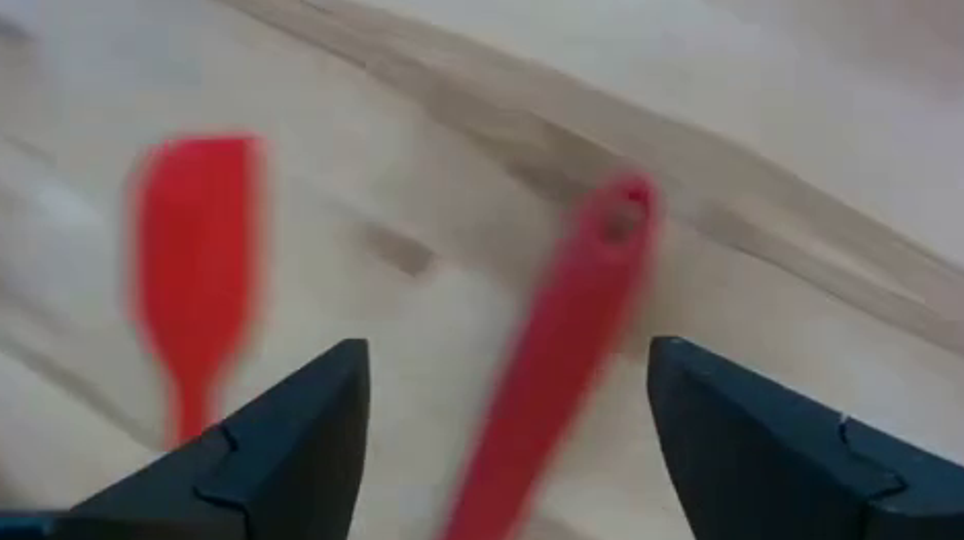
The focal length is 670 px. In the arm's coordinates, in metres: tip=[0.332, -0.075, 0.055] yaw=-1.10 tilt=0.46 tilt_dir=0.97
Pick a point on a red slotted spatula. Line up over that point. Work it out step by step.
Red slotted spatula: at (545, 382)
Where the gripper would land: (556, 346)
Error right in the image ≈ -0.002 m
Error up in the image ≈ -0.009 m
Image right, in the arm's axes = (cos(yaw), sin(yaw)) = (cos(-1.10), sin(-1.10)) = (0.454, -0.891)
Image up, in the arm's axes = (-sin(yaw), cos(yaw)) = (0.891, 0.454)
Move = error right * image right + error up * image up = -0.002 * (0.454, -0.891) + (-0.009) * (0.891, 0.454) = (-0.009, -0.002) m
Target = tip + move = (0.332, -0.075) + (-0.009, -0.002) = (0.323, -0.077) m
Length of the move = sqrt((-0.009)^2 + (-0.002)^2) = 0.009 m
Lined up before moving (within 0.02 m)? 0.009 < 0.02, so yes
